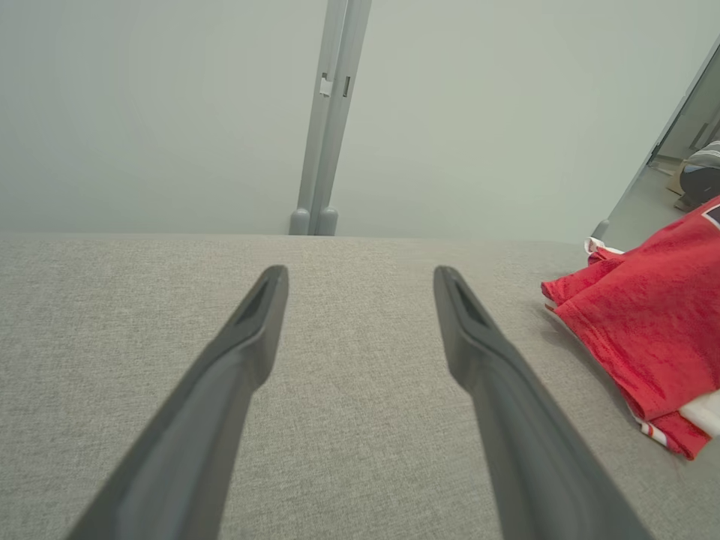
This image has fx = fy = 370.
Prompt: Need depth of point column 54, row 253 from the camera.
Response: Roughly 28.8 centimeters

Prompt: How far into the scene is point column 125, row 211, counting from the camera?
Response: Roughly 60.8 centimeters

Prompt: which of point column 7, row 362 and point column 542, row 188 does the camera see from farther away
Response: Point column 542, row 188

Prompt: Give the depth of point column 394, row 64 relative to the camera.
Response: Roughly 61.6 centimeters

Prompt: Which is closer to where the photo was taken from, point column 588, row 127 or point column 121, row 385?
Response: Point column 121, row 385

